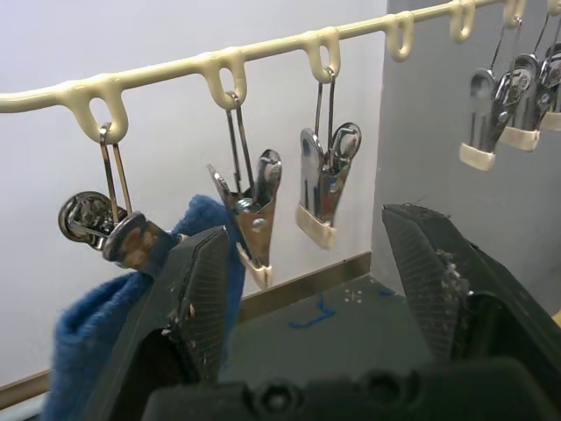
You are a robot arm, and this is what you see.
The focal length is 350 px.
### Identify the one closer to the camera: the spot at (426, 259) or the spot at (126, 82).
spot at (426, 259)

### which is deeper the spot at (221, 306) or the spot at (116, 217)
spot at (116, 217)

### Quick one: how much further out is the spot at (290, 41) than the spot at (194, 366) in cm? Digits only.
8.7

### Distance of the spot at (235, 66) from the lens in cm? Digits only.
14.7

